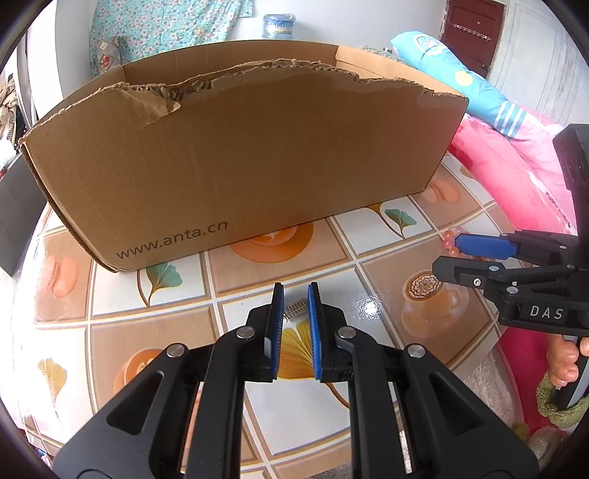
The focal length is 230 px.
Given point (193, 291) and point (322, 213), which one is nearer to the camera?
point (193, 291)

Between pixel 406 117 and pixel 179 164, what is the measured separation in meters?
0.134

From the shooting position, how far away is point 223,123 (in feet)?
0.270

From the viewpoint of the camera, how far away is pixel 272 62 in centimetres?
6.8

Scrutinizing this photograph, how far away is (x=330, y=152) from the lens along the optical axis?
121 millimetres

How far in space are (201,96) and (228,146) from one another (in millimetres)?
27

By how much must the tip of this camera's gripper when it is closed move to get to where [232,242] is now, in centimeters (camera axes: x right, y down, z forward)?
(-4.3, -3.0, 1.8)

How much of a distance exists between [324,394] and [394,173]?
0.529 ft

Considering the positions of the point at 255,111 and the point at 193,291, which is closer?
the point at 255,111

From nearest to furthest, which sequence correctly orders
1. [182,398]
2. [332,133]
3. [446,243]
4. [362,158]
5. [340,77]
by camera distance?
[182,398] → [340,77] → [332,133] → [362,158] → [446,243]

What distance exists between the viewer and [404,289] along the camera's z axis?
0.140m

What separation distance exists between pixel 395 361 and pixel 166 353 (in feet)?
0.265

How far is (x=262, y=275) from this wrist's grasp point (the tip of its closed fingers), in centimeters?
2.4

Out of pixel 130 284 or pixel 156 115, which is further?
pixel 130 284

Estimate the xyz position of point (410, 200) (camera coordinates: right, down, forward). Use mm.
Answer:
(113, -34, 201)

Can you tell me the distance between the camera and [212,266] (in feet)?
0.452

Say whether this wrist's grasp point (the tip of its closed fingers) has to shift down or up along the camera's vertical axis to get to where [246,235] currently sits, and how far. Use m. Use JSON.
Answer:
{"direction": "up", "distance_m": 0.034}

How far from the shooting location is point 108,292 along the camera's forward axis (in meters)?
0.112

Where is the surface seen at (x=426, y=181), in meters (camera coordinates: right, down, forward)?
(0.132, -0.054, 0.198)

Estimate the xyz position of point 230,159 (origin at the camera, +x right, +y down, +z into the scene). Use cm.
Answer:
(-3.1, -3.5, 9.9)

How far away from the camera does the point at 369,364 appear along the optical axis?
60 mm

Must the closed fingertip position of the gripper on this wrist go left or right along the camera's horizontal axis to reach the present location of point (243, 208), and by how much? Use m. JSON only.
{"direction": "left", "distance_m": 0.030}

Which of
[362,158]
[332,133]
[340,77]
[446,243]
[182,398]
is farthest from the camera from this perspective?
[446,243]

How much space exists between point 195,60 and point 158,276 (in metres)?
0.249

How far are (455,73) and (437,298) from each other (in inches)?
27.11

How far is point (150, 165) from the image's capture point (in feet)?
0.263

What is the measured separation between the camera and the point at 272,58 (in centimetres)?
23.1
